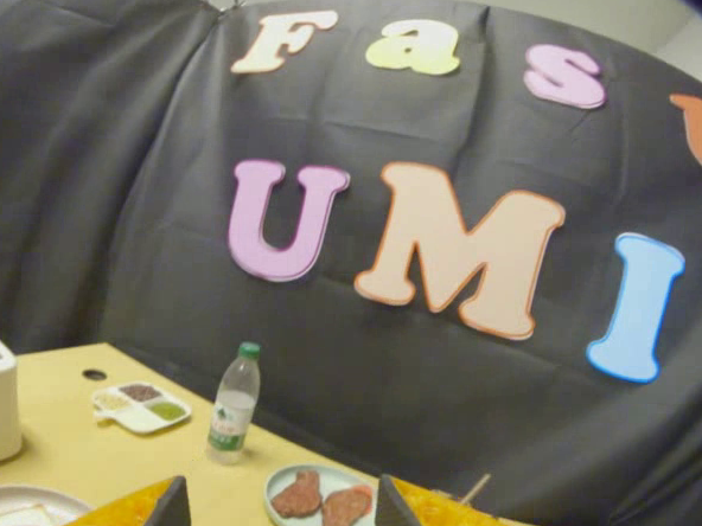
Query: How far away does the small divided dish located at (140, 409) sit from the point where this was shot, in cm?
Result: Roughly 56.8 centimetres
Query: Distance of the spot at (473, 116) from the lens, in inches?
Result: Roughly 28.4 inches
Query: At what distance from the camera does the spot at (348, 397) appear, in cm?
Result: Roughly 73.5 centimetres
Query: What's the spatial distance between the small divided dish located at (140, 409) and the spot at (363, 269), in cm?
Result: Roughly 51.7 centimetres
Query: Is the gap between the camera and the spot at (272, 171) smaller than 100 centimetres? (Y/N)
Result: Y
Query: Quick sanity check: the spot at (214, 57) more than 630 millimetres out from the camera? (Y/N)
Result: Y
